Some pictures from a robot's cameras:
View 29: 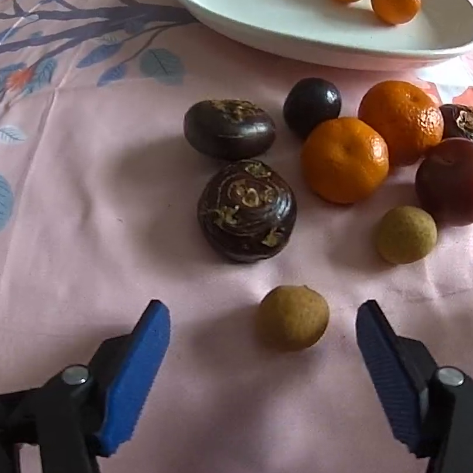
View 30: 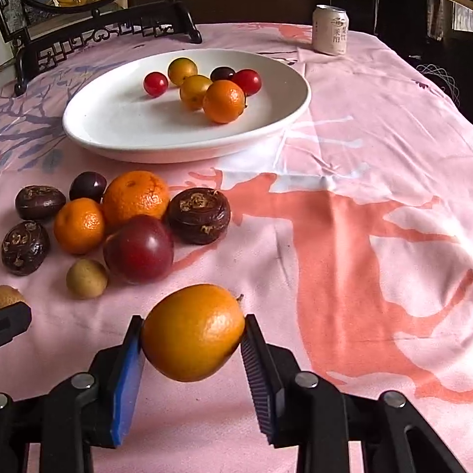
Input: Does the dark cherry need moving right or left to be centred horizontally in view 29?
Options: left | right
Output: left
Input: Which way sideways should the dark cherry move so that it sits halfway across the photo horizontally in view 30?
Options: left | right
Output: right
